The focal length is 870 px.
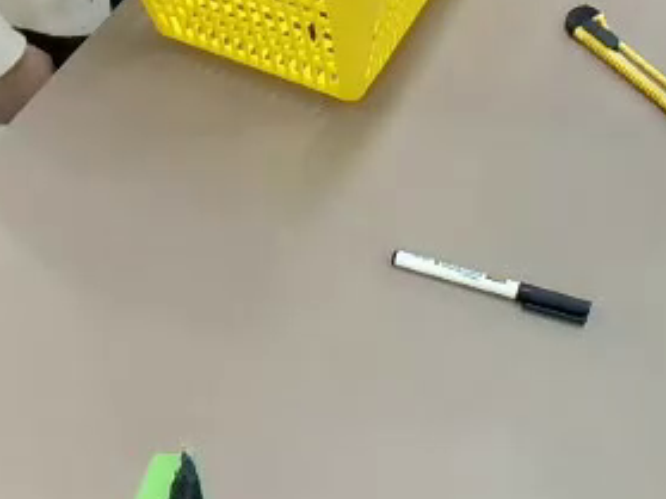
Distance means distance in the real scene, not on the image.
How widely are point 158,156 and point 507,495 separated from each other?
1.145 ft

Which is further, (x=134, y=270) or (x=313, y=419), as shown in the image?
(x=134, y=270)

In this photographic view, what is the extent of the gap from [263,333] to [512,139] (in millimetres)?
238

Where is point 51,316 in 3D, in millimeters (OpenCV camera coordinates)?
(-194, 47, 574)

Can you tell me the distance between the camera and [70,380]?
0.550 meters

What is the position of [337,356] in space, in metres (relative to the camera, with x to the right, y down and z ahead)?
(0.003, 0.069, 0.553)

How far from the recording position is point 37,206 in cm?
62.1

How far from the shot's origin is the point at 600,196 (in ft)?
1.991

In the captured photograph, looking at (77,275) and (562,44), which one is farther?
(562,44)

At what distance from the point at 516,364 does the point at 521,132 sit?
0.190 metres

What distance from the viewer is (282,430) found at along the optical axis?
52.8 centimetres

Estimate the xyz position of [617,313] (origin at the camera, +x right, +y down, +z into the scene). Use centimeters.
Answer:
(19.0, 4.5, 55.8)

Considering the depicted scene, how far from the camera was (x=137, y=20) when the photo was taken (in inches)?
28.17

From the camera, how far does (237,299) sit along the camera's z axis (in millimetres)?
577

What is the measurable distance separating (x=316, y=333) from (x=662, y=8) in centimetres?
42.8

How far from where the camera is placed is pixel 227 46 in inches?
25.83

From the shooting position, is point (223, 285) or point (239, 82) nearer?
point (223, 285)

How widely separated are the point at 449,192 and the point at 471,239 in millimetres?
42

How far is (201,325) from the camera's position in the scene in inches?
22.35

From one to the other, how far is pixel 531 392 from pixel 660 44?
13.37 inches

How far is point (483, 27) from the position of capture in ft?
2.284

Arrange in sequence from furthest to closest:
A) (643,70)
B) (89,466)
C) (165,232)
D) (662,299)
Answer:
(643,70) > (165,232) > (662,299) > (89,466)

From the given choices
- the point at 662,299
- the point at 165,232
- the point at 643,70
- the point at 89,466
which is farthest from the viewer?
the point at 643,70
